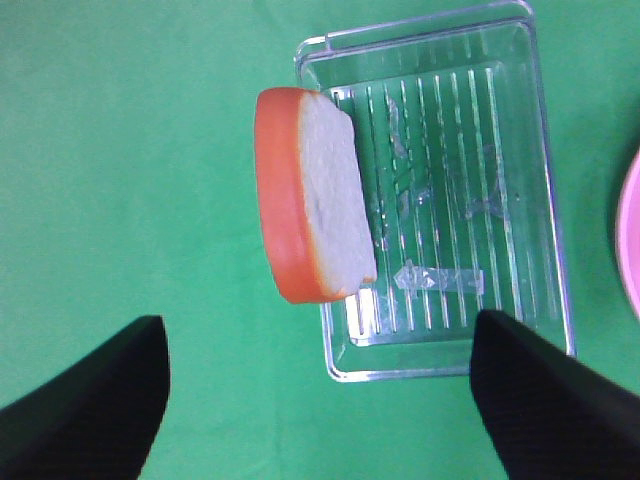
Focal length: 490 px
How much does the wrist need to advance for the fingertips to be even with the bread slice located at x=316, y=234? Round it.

9 centimetres.

